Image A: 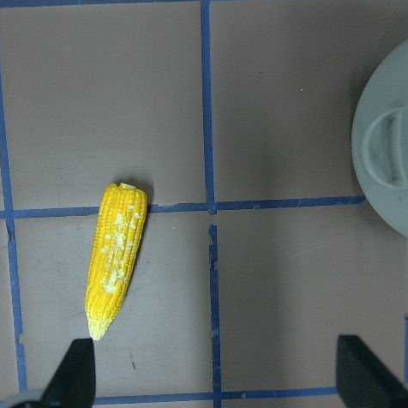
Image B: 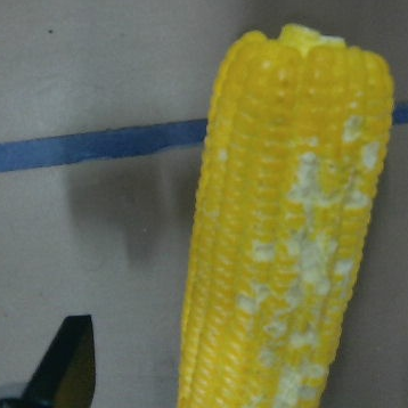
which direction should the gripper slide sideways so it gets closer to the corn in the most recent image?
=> Right
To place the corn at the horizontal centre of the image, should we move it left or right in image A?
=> Right
